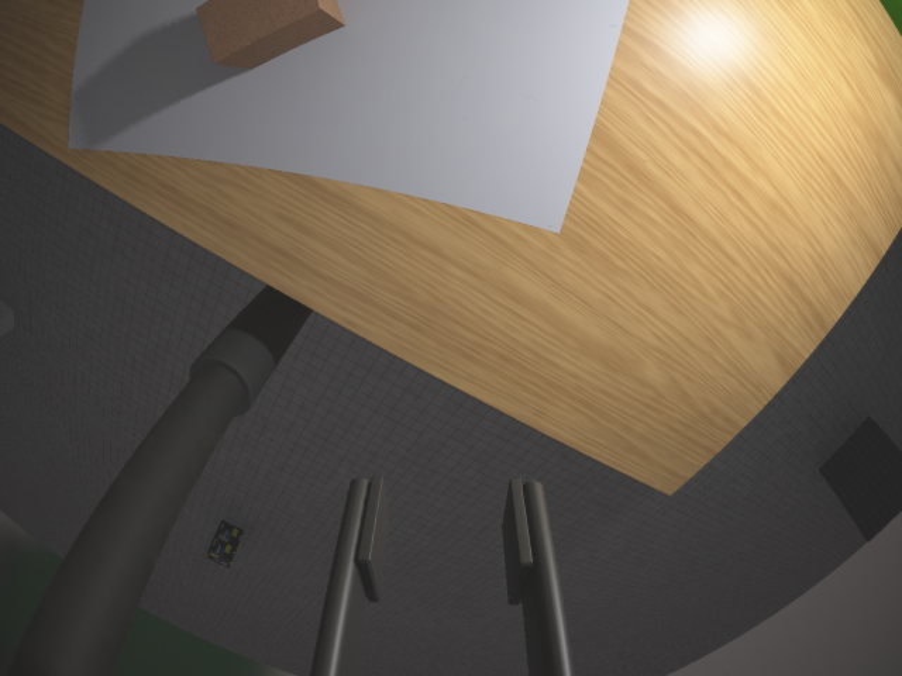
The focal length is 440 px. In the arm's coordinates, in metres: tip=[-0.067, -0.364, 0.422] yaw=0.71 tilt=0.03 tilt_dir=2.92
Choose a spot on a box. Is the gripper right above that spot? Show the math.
Box: pixel (264, 27)
Where the gripper would land: (457, 199)
Error right in the image: about -0.148 m
Error up in the image: about 0.156 m
Image right, in the arm's axes = (cos(yaw), sin(yaw)) = (cos(0.71), sin(0.71)) = (0.758, 0.652)
Image up, in the arm's axes = (-sin(yaw), cos(yaw)) = (-0.652, 0.758)
Move = error right * image right + error up * image up = -0.148 * (0.758, 0.652) + 0.156 * (-0.652, 0.758) = (-0.214, 0.022) m
New position = tip + move = (-0.067, -0.364) + (-0.214, 0.022) = (-0.281, -0.342) m
Distance to move = sqrt((-0.214)^2 + 0.022^2) = 0.215 m
Lined up (within 0.02 m)? 0.215 >= 0.02, so no
